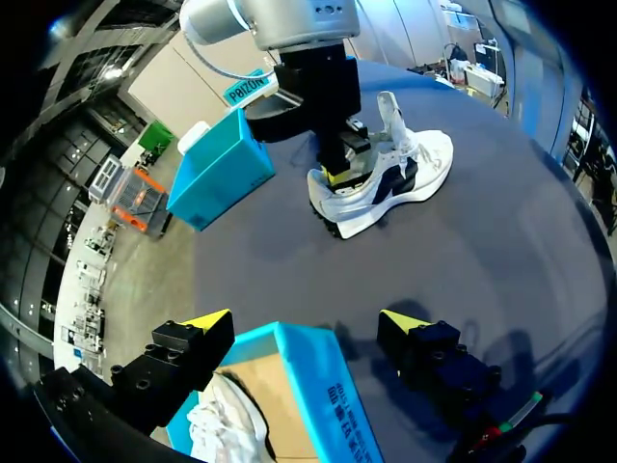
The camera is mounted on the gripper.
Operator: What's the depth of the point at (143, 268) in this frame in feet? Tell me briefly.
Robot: 8.8 ft.
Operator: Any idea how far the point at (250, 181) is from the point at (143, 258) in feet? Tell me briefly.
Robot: 12.3 ft
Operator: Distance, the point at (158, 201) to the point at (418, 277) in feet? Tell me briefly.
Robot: Somewhere around 11.2 ft.
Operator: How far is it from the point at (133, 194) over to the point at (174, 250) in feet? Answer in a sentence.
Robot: I'd say 3.9 ft.
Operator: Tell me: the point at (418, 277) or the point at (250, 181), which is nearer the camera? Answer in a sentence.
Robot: Pretty sure it's the point at (418, 277).
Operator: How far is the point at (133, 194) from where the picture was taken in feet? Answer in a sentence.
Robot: The point at (133, 194) sits about 7.1 ft away.
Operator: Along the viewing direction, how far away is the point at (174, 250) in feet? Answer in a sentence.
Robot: The depth is 7.4 ft.
